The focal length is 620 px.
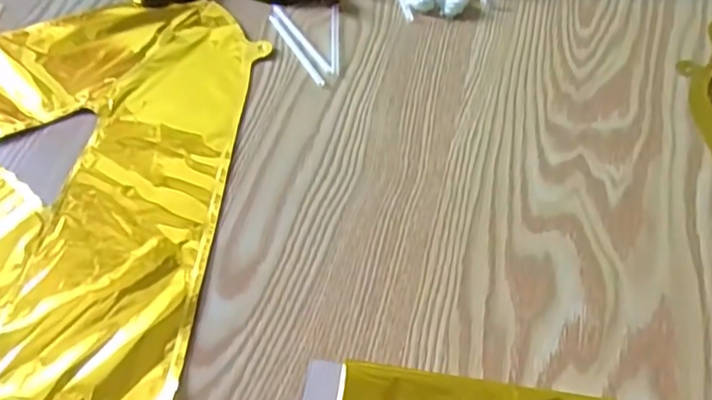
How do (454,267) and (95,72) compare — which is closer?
(454,267)

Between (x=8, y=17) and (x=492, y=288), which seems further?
(x=8, y=17)

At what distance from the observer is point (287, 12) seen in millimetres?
489

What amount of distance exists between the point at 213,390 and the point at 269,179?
0.455 ft

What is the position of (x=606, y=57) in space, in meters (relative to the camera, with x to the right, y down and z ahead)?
(0.181, -0.103, 0.457)

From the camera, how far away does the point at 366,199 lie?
386mm

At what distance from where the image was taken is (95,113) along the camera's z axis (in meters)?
0.429

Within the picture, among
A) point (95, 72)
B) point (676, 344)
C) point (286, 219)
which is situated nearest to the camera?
point (676, 344)

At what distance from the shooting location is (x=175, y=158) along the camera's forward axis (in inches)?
15.99

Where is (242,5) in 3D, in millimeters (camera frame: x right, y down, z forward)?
(-89, -153, 491)

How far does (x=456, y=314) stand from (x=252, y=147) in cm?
17.2

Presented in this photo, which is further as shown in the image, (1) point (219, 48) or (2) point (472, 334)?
(1) point (219, 48)

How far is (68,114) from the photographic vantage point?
42.7cm

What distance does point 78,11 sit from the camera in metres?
0.501

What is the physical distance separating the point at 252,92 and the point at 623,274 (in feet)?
0.876

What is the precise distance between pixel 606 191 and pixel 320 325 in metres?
0.195

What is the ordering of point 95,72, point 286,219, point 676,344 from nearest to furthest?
point 676,344 < point 286,219 < point 95,72

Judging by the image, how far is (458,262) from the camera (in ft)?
1.180

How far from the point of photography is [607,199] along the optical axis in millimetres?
384

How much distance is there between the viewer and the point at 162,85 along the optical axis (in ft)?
1.461

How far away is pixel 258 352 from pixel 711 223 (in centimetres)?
27.5

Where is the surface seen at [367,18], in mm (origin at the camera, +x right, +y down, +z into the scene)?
(9, -141, 485)

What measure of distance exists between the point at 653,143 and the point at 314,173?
220mm
